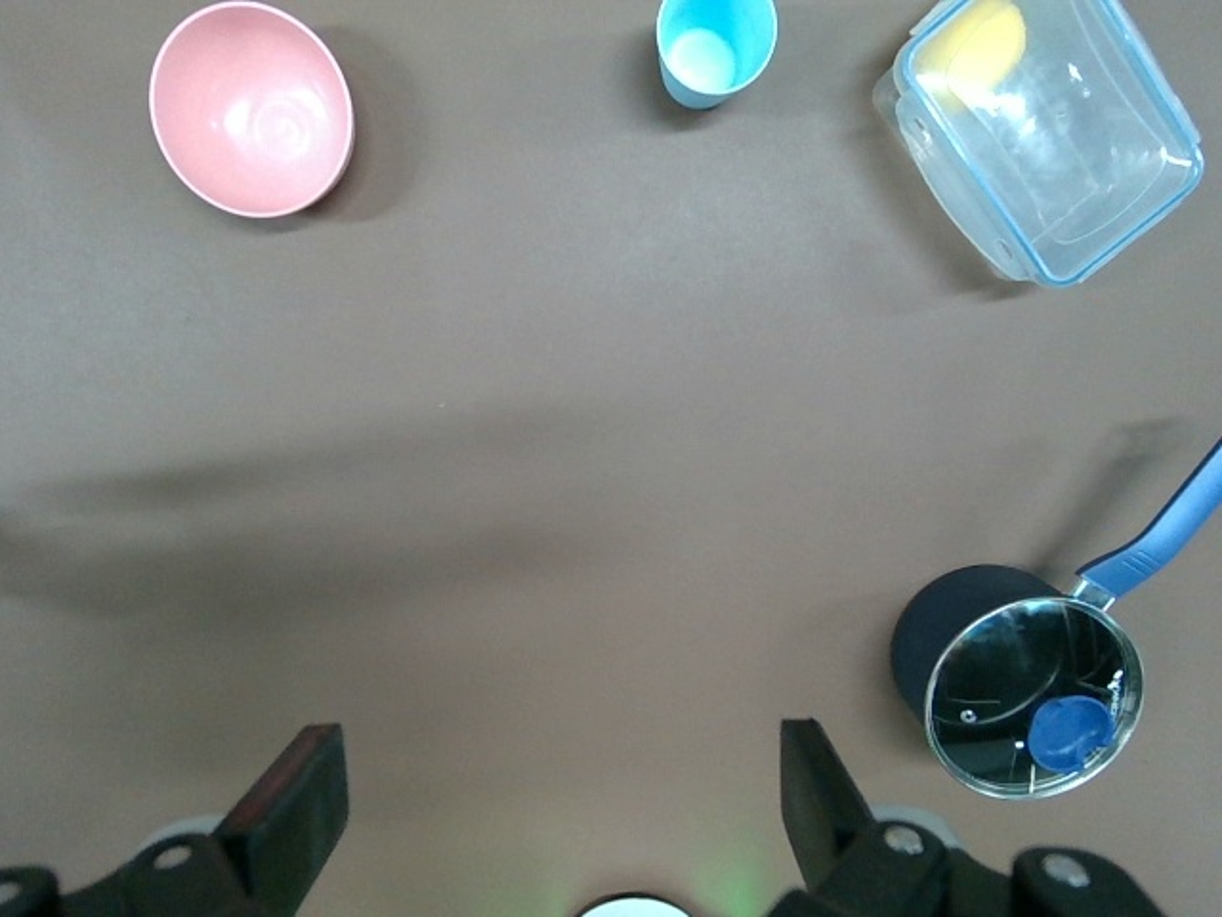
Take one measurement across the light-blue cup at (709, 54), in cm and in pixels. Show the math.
Real span ~ 8.1 cm
Opposite edges: (659, 54), (770, 54)
Span in pixels = 770 - 659 = 111 px
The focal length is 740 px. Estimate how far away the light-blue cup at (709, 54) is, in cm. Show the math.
Depth = focal length * real span / span in pixels = 740 * 8.1 / 111 = 54.0 cm
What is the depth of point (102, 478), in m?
0.607
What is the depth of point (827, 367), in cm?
59.5
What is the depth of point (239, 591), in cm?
63.0
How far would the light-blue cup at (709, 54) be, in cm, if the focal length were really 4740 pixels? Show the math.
Depth = focal length * real span / span in pixels = 4740 * 8.1 / 111 = 345.9 cm
